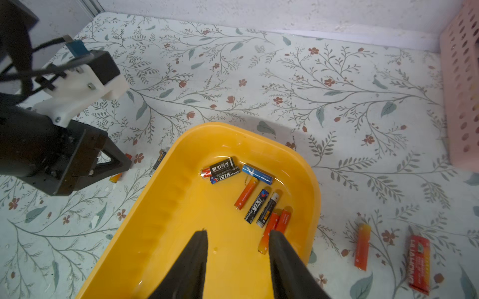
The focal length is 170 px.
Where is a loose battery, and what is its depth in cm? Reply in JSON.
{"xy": [361, 247], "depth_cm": 18.1}
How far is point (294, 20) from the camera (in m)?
0.36
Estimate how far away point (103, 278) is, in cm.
15.8
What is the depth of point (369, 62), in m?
0.29
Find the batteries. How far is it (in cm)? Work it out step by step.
Location: (247, 192)
Edges: (237, 208), (255, 178)
Apparent size = √((255 - 237)² + (208 - 178)²) = 35 px
True size ≈ 4.4 cm
Distance = focal length · true size / apparent size = 170 · 4.4 / 35 = 21.4 cm
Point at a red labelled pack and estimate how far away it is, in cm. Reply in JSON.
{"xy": [419, 263], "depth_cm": 16.7}
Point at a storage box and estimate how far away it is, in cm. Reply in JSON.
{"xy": [160, 220], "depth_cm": 20.7}
